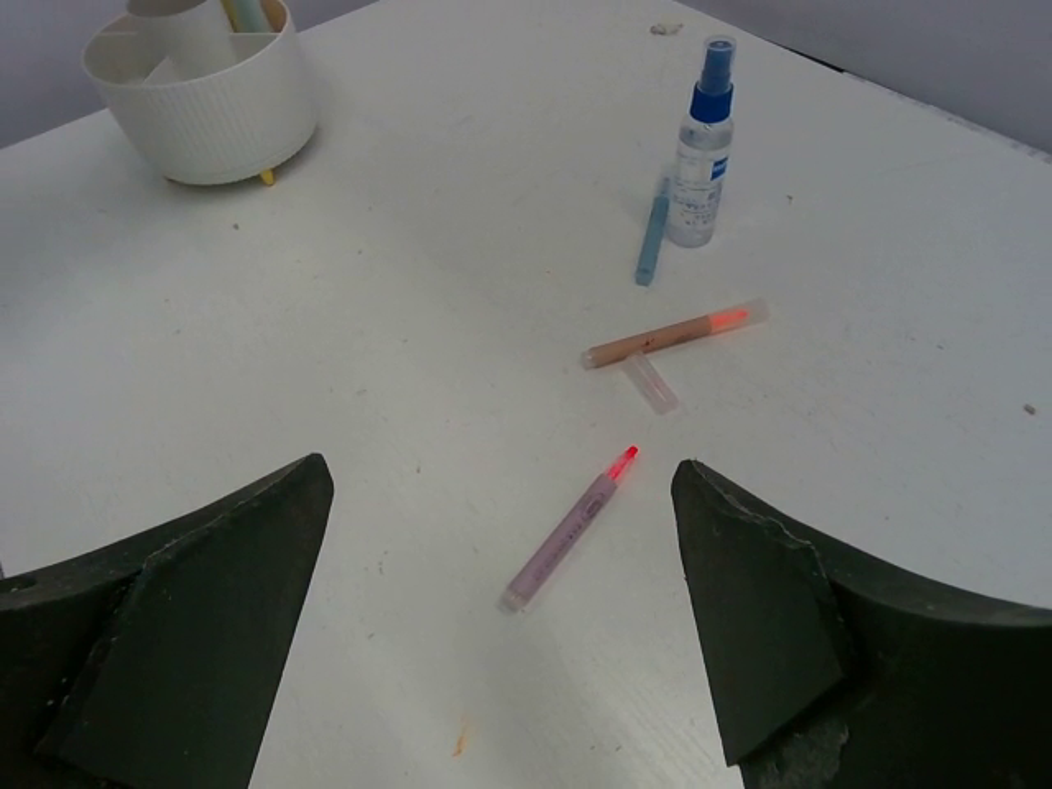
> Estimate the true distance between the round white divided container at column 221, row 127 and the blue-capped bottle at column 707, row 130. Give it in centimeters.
33 cm
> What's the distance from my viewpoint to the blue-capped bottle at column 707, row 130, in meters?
0.37 m
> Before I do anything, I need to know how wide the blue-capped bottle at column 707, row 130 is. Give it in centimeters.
3 cm
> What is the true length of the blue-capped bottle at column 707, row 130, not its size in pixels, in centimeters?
13 cm
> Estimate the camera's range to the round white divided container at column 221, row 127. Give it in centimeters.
45 cm
